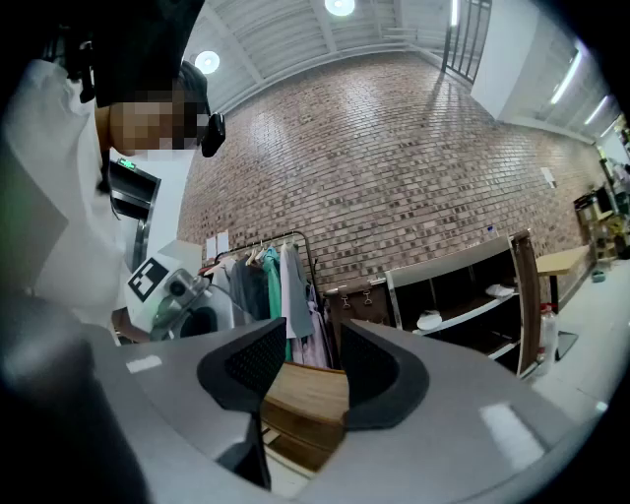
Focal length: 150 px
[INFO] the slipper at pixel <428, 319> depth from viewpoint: 58.4 cm
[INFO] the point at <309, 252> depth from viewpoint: 105.5 cm
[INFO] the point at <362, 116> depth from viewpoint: 129.6 cm
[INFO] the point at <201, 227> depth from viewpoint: 167.1 cm
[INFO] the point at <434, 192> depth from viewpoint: 102.2 cm
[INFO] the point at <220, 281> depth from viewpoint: 97.9 cm
